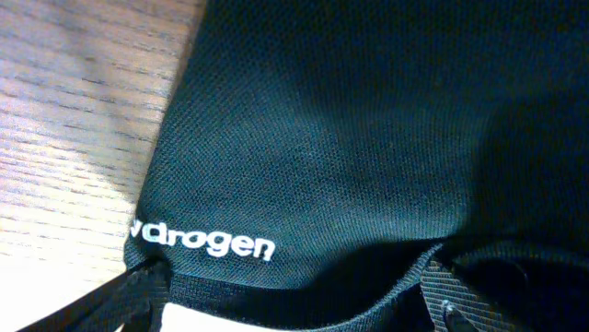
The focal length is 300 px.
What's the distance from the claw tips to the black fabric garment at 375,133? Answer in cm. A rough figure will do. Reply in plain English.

Straight-line range from the fingertips to the black fabric garment at 375,133: 5 centimeters.

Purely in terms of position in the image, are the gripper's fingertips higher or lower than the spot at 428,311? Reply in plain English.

The gripper's fingertips are higher in the image.

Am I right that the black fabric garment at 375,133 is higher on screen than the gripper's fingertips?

Yes.

